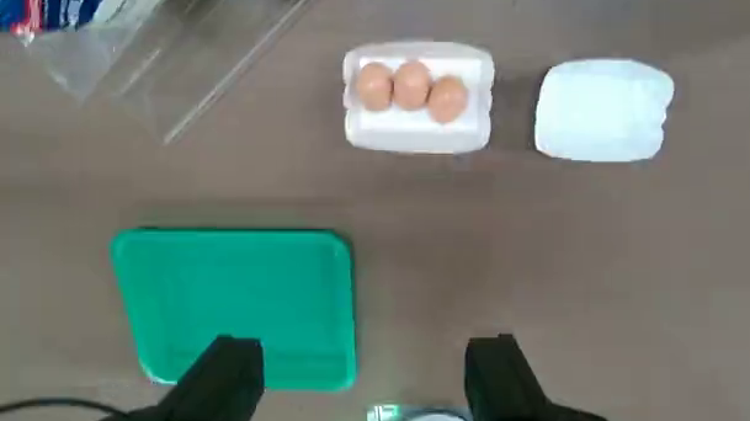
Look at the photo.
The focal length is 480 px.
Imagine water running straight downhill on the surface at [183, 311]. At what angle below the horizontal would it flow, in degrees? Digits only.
2

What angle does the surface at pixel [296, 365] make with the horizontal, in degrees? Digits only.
24

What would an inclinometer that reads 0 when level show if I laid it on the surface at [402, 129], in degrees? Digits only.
12

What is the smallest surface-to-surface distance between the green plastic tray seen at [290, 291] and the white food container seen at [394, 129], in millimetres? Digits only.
128

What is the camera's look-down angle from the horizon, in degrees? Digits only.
66

